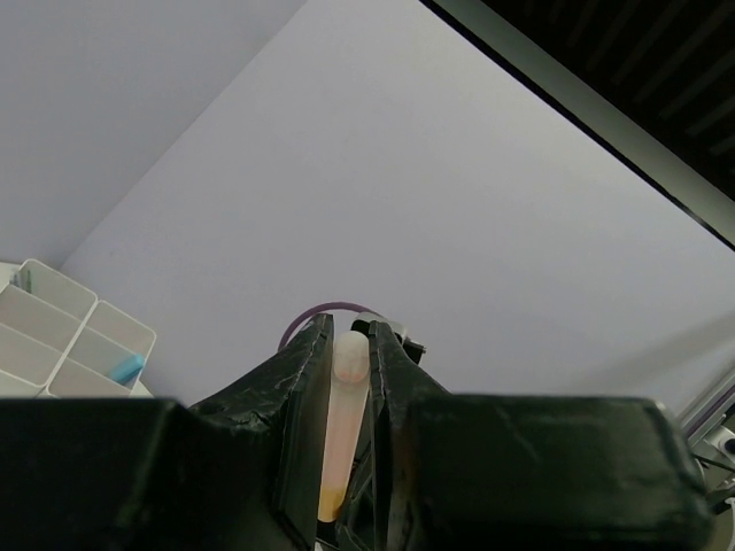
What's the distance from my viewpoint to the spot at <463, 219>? 31.5in.
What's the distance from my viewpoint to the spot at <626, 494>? 1.2in.
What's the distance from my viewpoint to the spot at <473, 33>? 92.0in.
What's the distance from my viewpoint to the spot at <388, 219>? 32.2in.
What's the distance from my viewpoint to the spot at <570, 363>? 29.8in.
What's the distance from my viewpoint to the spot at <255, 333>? 32.6in.
